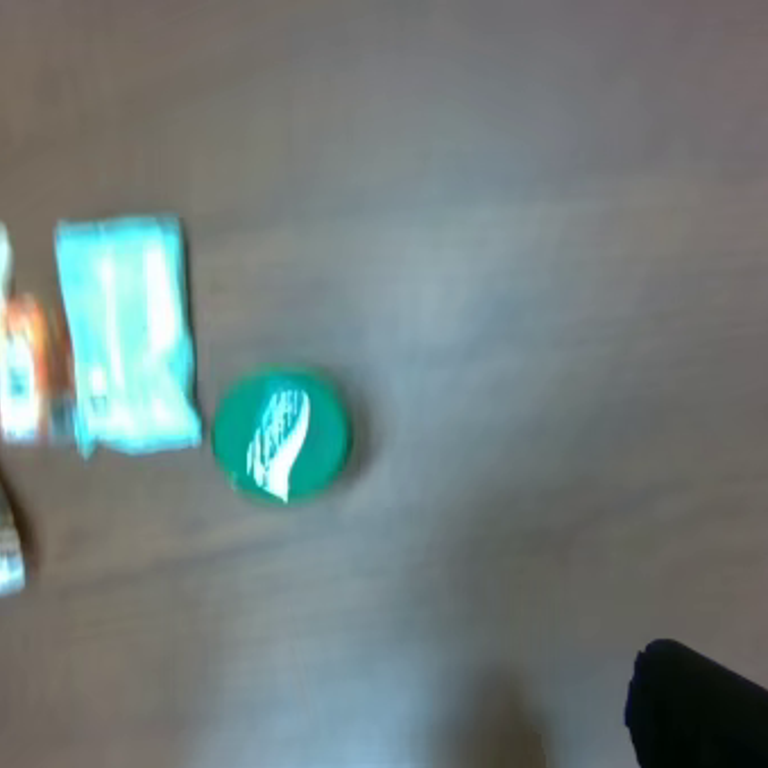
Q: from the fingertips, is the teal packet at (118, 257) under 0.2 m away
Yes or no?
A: no
